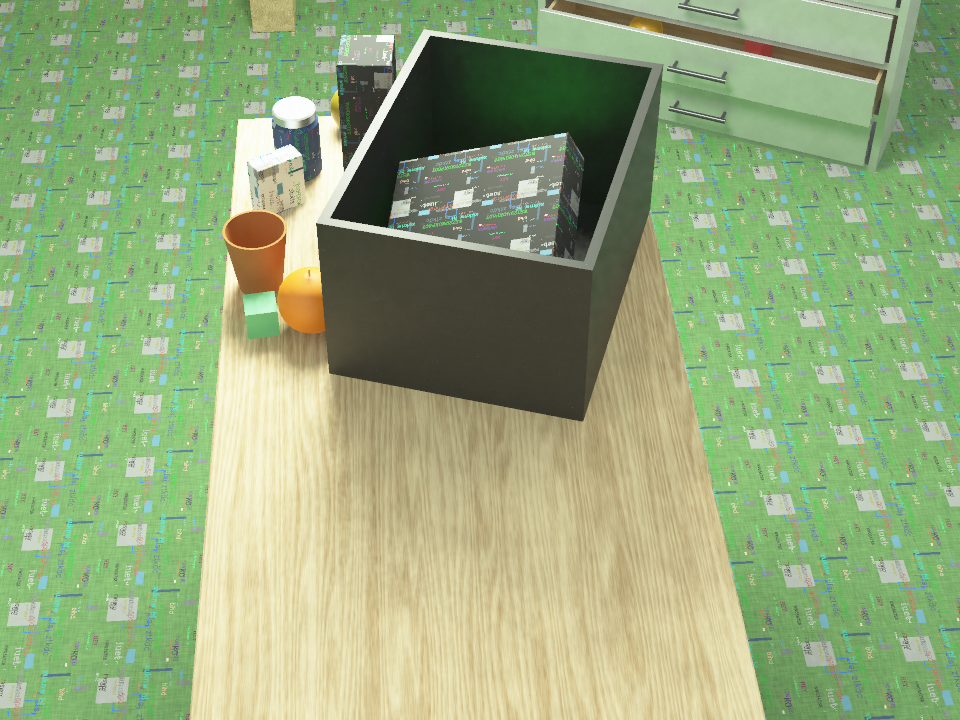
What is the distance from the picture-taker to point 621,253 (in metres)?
1.87

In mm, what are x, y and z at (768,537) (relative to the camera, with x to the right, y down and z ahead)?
(477, 294, 2674)

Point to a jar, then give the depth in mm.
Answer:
(298, 131), 2075 mm

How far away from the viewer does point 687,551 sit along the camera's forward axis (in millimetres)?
1671

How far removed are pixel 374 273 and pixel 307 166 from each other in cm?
42.0

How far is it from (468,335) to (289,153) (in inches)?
17.17

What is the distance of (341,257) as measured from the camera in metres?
1.74

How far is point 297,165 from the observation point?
2.06 meters

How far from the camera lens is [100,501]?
273.2 centimetres

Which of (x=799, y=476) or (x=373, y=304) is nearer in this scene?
(x=373, y=304)

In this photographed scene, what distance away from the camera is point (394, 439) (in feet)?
5.87

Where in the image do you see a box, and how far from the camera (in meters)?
(277, 180), 2.052 meters

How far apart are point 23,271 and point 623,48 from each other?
4.299 feet

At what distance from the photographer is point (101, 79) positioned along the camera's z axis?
12.044ft

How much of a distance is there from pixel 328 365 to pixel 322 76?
1.95 m

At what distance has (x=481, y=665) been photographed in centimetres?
156.6

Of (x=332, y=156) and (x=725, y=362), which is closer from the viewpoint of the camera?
(x=332, y=156)

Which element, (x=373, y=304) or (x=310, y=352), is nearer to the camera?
(x=373, y=304)

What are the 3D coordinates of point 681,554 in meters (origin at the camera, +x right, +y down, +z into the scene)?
(0.208, 0.201, 1.669)
